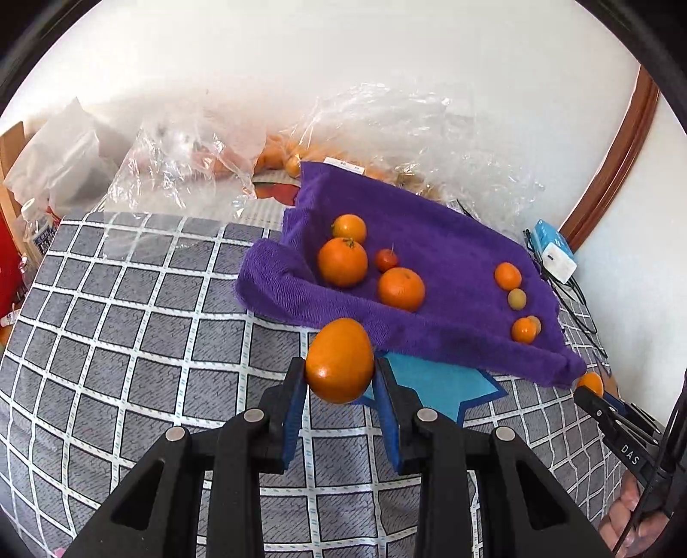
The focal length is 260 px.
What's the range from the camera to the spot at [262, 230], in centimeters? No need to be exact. About 24 cm from the camera.
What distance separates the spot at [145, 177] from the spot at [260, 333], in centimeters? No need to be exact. That's roughly 22 cm.
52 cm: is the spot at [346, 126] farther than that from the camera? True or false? False.
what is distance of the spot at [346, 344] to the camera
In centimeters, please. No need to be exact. Approximately 11 cm.
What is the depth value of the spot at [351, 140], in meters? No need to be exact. Its depth is about 0.34 m.
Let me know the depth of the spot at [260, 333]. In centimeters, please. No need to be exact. Looks like 18 cm.
